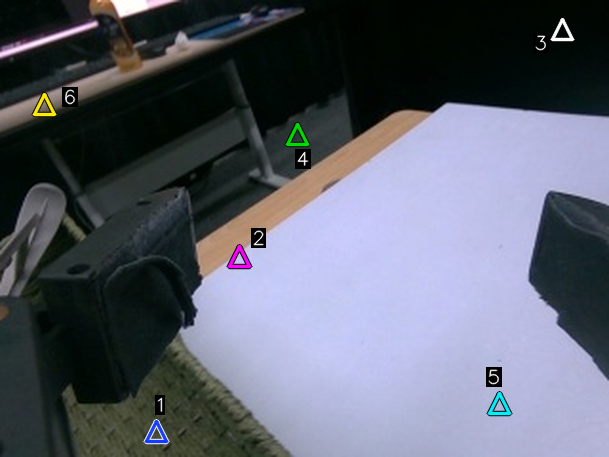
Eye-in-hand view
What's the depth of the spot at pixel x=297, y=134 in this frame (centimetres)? about 234.0 cm
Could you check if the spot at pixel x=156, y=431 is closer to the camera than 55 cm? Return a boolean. true
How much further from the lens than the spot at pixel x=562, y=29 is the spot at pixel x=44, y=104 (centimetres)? about 29.1 cm
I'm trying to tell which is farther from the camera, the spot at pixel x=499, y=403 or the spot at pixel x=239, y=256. the spot at pixel x=239, y=256
